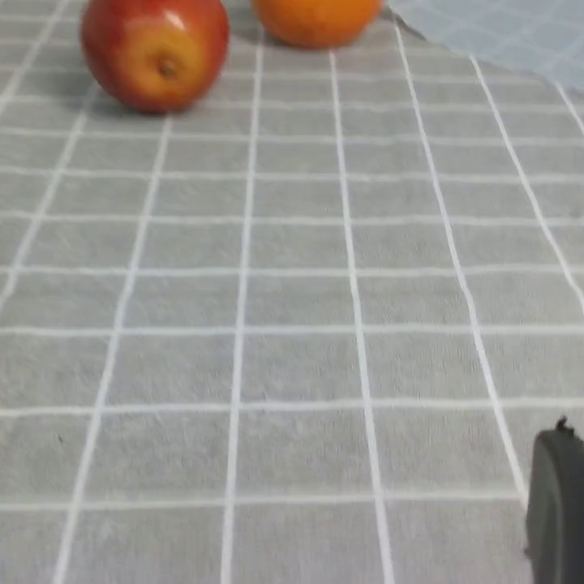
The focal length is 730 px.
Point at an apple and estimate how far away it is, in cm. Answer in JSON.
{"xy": [155, 41], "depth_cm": 37.7}
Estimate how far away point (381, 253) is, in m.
0.34
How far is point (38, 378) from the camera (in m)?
0.27
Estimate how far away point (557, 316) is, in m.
0.31
